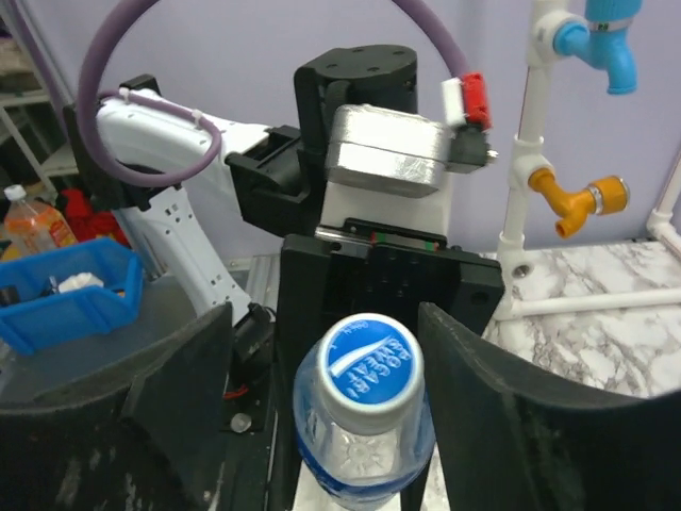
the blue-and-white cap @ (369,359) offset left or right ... 13 millimetres to the right
